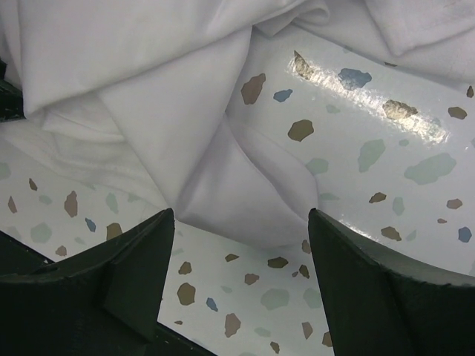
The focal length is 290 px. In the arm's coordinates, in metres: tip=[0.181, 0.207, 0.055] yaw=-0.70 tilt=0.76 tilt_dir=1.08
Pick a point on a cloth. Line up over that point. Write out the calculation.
Cloth: at (129, 81)
Spot straight below the gripper: (248, 207)
Error right in the image ≈ -0.061 m
Error up in the image ≈ 0.069 m
Image right, in the arm's axes = (cos(yaw), sin(yaw)) = (cos(-0.70), sin(-0.70)) = (0.765, -0.644)
Image up, in the arm's axes = (-sin(yaw), cos(yaw)) = (0.644, 0.765)
Move = error right · image right + error up · image up = -0.061 · (0.765, -0.644) + 0.069 · (0.644, 0.765) = (-0.002, 0.092) m
Target = tip + move = (0.181, 0.207) + (-0.002, 0.092) = (0.179, 0.299) m
Distance to move = √((-0.002)² + 0.092²) = 0.092 m
Already lined up (within 0.02 m)? 0.092 ≥ 0.02, so no
